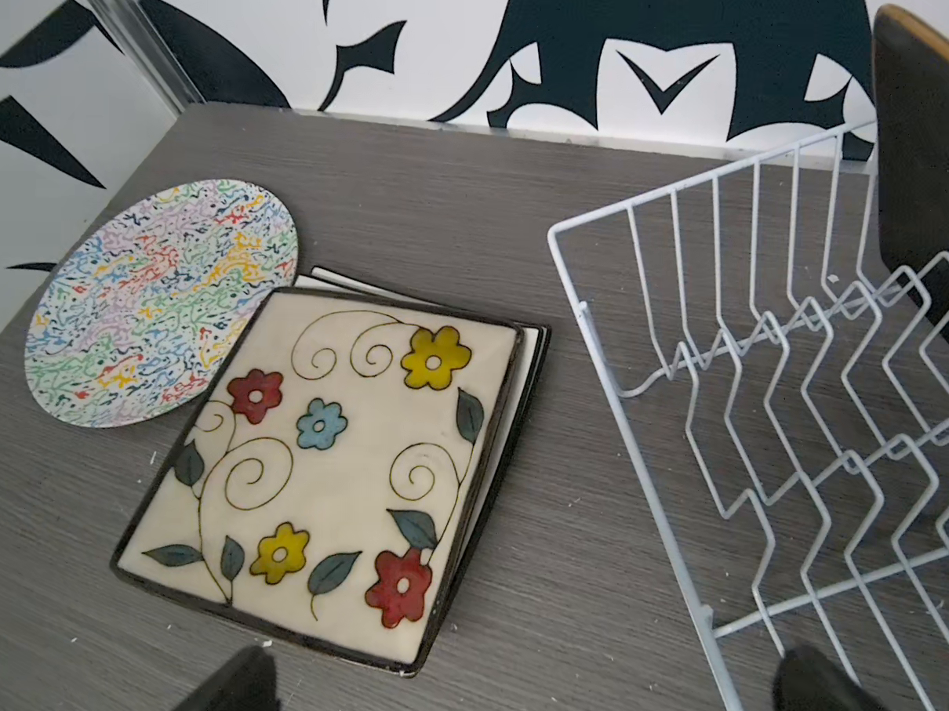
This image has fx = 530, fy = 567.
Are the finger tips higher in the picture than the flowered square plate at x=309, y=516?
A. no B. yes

A

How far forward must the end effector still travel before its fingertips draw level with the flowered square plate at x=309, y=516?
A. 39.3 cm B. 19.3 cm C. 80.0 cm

B

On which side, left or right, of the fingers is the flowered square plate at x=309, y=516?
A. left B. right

A

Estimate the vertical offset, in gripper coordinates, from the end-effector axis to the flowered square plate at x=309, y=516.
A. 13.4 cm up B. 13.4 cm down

B

